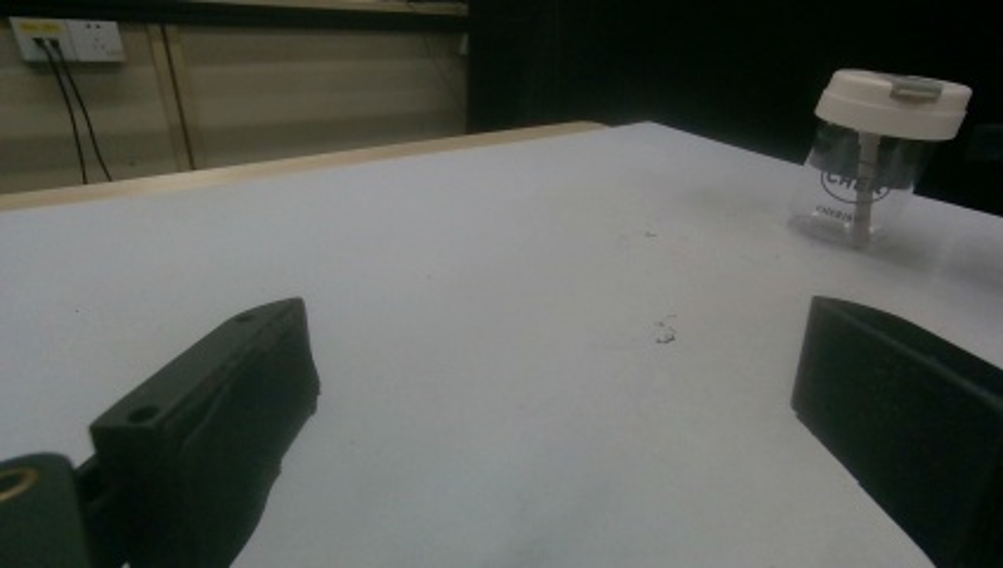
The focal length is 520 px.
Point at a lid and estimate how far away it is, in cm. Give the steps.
Position in the image: (883, 102)
Edges: (889, 133), (896, 77)
Size in the image = √((896 - 889)² + (133 - 77)²) = 56 px
Actual size ≈ 3.4 cm
Depth = focal length · actual size / size in the image = 520 · 3.4 / 56 = 31.6 cm
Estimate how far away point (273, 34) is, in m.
1.326
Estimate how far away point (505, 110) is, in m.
1.571
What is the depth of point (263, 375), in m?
0.076
